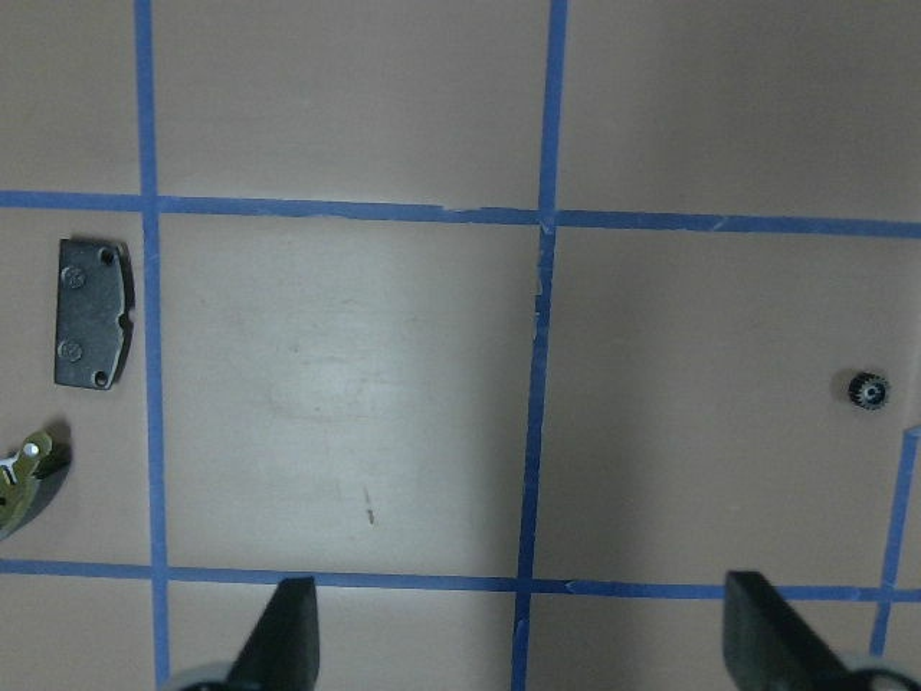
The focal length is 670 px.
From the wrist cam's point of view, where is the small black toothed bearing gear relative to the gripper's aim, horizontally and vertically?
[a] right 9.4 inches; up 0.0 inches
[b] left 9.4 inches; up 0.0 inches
a
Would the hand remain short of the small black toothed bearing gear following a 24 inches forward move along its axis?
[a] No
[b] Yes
a
